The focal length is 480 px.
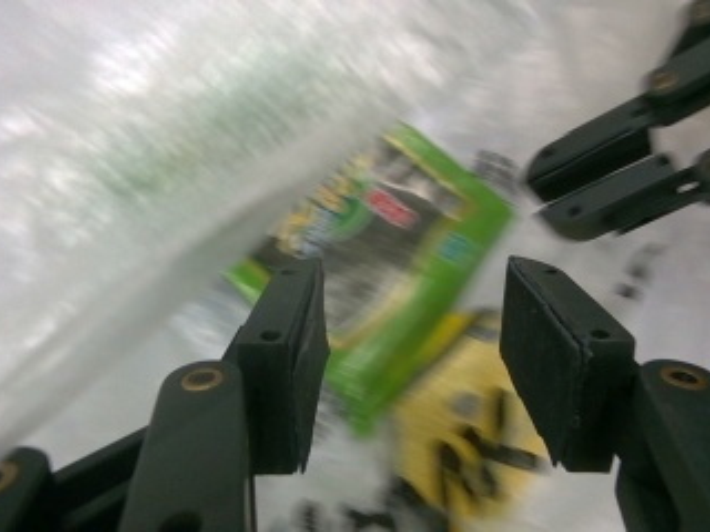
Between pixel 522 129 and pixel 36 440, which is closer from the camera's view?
pixel 36 440

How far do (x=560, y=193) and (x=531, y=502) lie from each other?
0.11 m

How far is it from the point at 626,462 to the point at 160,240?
0.564ft

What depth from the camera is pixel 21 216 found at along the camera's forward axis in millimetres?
185

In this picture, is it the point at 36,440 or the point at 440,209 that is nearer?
the point at 36,440

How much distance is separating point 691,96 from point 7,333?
236mm

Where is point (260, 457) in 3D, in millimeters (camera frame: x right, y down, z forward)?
(-15, 30, 75)

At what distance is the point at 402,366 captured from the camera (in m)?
0.17

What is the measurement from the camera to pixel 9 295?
172mm

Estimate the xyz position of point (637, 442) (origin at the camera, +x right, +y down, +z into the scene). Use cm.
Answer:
(4.0, 2.5, 6.6)

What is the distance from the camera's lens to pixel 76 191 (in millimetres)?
192

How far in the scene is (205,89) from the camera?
8.83 inches

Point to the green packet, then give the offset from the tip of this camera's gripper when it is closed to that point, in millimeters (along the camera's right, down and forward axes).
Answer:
(398, 256), offset (4, -11, 71)

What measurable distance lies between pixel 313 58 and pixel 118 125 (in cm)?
9.9

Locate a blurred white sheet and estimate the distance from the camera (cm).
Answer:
[98,167], 19.9 cm

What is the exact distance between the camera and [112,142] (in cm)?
20.4

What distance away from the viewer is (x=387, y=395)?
0.558 ft

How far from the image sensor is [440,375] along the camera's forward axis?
6.97 inches
